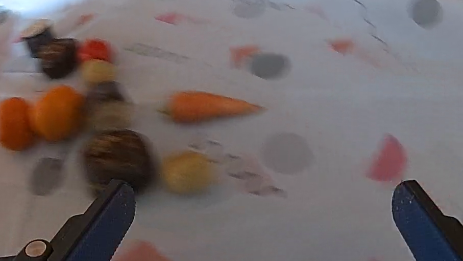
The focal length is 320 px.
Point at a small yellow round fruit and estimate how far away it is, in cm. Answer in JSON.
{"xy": [187, 172], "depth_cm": 16.0}
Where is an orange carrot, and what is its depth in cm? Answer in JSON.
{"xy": [209, 106], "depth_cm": 20.3}
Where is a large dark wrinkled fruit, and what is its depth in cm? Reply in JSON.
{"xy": [118, 158], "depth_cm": 16.0}
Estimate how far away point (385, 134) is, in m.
0.20
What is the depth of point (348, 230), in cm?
15.4
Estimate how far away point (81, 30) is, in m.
0.29
